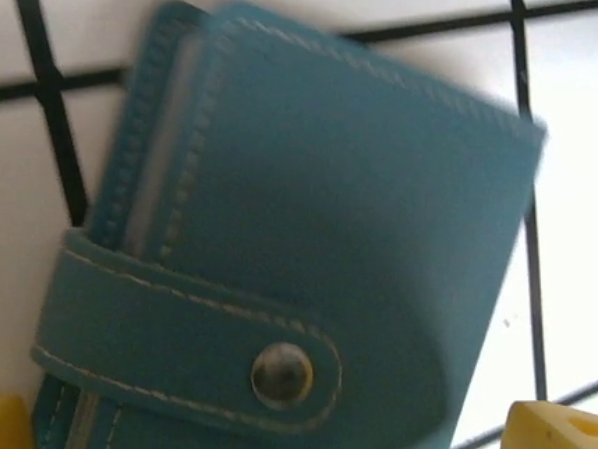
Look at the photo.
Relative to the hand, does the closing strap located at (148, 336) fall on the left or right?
left
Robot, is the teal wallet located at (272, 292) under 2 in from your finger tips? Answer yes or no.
yes
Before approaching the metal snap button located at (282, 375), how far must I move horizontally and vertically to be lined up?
0.1 in right and 0.5 in up
